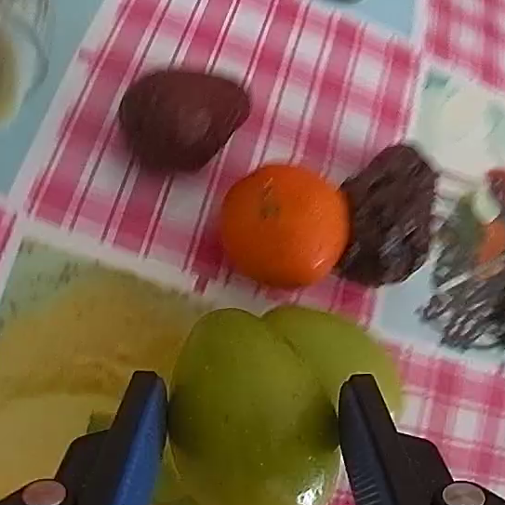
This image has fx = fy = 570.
How about the small orange fruit at (285, 225), does it exceed 20 millimeters across? Reply YES or NO.
Answer:
YES
Distance of the green fruit at (254, 435) relative to the small orange fruit at (285, 225)? A rough figure will do.
Answer:
Roughly 66 millimeters
Determine whether the green fruit at (254, 435) or the small orange fruit at (285, 225) is closer to the camera.
Answer:
The green fruit
